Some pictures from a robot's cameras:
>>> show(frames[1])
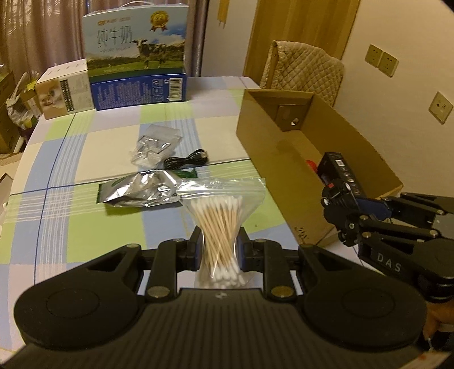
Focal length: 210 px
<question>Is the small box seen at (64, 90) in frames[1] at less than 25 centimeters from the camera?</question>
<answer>no</answer>
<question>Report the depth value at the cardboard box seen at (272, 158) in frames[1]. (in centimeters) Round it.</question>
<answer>38 centimeters</answer>
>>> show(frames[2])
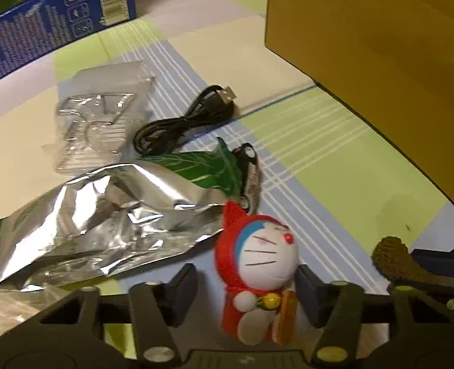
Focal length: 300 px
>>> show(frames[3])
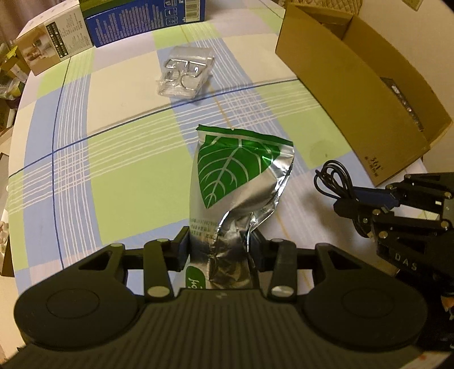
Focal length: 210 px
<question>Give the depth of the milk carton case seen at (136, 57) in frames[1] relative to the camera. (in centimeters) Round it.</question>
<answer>45 centimeters</answer>
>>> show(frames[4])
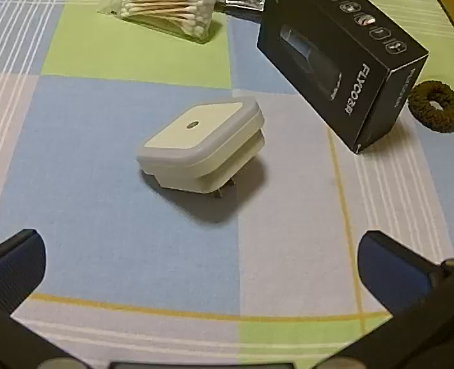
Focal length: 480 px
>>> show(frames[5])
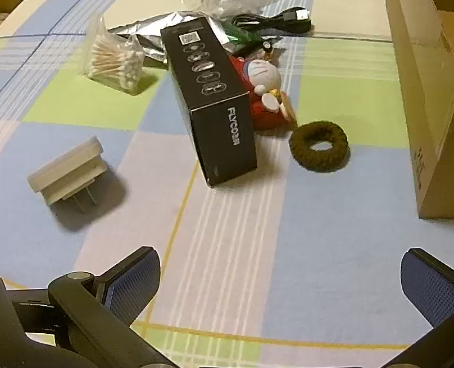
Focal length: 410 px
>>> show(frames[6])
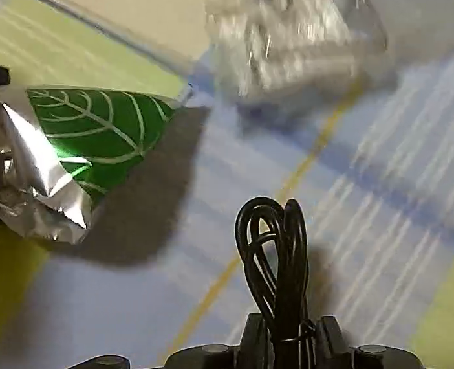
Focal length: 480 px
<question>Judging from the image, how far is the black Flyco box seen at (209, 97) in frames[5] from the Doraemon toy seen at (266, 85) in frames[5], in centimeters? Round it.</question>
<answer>9 centimeters</answer>
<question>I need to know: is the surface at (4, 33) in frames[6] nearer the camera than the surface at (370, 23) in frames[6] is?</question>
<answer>no</answer>
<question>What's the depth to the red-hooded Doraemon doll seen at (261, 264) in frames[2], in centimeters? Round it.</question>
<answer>13 centimeters</answer>
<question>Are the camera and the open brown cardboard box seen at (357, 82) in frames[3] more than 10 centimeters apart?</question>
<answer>yes</answer>
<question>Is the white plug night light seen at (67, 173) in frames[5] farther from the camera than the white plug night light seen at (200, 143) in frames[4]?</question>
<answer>yes</answer>
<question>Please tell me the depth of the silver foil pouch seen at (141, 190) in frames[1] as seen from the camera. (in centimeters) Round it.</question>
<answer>34 centimeters</answer>
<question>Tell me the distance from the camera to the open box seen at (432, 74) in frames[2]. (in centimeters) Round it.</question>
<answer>16 centimeters</answer>
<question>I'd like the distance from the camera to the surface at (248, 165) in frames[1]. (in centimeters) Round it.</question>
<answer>46 centimeters</answer>
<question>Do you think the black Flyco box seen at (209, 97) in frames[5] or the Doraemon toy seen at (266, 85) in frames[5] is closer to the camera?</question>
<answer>the black Flyco box</answer>
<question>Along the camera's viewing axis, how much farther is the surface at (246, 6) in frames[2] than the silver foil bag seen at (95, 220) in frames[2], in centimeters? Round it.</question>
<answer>24 centimeters</answer>
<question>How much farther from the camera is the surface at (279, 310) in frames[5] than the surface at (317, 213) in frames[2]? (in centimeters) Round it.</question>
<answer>6 centimeters</answer>
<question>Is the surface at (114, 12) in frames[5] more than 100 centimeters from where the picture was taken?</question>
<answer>no</answer>
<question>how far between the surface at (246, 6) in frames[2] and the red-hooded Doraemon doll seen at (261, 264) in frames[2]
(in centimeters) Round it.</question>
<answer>41 centimeters</answer>
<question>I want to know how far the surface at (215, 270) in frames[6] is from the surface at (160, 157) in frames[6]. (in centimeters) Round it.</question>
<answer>5 centimeters</answer>
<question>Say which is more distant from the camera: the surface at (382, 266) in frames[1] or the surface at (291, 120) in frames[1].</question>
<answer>the surface at (291, 120) in frames[1]</answer>
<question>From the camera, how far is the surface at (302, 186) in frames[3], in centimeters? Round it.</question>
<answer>27 centimeters</answer>
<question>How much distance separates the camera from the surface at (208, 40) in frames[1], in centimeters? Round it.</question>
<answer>118 centimeters</answer>
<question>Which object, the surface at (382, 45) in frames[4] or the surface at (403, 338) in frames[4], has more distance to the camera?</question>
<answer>the surface at (382, 45) in frames[4]</answer>
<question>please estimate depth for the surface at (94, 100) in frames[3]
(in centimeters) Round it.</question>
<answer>31 centimeters</answer>
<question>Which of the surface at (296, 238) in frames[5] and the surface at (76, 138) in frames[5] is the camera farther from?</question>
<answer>the surface at (76, 138) in frames[5]</answer>
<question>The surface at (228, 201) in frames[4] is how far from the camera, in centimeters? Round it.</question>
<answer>30 centimeters</answer>
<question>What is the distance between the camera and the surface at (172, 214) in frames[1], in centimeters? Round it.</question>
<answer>36 centimeters</answer>
